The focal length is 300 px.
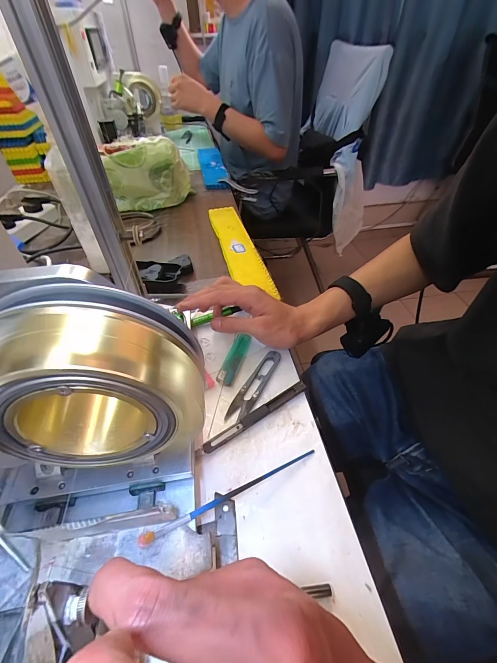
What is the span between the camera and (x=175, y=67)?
128.1 centimetres

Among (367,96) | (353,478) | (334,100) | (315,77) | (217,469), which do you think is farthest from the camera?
(315,77)

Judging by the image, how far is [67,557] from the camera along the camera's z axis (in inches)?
8.43

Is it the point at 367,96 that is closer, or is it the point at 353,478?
the point at 353,478

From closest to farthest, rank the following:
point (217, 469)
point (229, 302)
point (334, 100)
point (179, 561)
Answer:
point (179, 561) → point (217, 469) → point (229, 302) → point (334, 100)

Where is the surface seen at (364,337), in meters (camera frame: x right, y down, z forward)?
(0.151, 0.007, 0.389)

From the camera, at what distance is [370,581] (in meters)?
0.221

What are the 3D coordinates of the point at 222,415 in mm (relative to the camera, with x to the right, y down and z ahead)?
(-28, 91, 322)

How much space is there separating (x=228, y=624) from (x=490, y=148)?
340 mm

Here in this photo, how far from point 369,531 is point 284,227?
0.967 metres

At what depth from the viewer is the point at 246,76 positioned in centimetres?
74.5

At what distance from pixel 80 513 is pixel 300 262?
5.019 feet

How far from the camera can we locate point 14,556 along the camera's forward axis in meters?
0.196

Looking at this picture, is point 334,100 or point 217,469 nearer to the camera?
point 217,469

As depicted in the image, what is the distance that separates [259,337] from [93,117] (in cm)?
97.7

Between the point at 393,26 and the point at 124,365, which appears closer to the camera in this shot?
the point at 124,365

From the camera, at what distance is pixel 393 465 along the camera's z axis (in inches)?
15.57

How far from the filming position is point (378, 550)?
0.315 meters

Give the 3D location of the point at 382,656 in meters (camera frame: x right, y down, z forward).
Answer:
(0.089, 0.215, 0.197)

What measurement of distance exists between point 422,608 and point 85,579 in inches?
11.95

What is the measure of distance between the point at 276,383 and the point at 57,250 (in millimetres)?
487

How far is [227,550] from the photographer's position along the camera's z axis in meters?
0.236

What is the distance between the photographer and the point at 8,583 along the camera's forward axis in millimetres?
187
